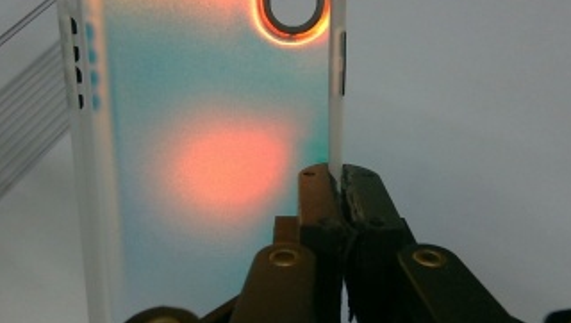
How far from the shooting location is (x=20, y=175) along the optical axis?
0.273 m

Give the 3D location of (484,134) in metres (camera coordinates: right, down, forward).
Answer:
(0.113, -0.015, 0.215)

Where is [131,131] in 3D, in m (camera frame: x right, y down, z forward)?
(-0.038, -0.007, 0.097)

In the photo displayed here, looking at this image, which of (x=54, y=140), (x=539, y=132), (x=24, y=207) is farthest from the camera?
(x=54, y=140)

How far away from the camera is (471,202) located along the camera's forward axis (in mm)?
196

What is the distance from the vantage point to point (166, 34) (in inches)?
3.65

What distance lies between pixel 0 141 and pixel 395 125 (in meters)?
0.283

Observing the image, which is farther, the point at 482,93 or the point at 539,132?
the point at 482,93

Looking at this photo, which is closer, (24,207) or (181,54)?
(181,54)

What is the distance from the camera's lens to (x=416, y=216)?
7.81 inches

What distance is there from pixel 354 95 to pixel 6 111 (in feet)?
0.886

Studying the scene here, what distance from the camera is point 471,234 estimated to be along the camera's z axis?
18.7 centimetres

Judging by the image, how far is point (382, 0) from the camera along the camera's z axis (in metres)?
0.293

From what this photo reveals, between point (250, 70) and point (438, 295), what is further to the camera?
point (250, 70)

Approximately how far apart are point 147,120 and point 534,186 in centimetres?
19.0

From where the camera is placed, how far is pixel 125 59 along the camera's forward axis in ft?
0.308

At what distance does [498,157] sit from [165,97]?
183 mm

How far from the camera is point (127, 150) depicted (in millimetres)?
99

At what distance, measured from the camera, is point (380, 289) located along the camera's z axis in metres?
0.073

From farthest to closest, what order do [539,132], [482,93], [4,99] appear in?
[4,99]
[482,93]
[539,132]

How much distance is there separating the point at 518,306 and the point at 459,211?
51 mm

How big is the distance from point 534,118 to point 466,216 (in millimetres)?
75

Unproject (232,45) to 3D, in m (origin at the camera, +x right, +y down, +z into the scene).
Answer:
(-0.012, -0.028, 0.094)
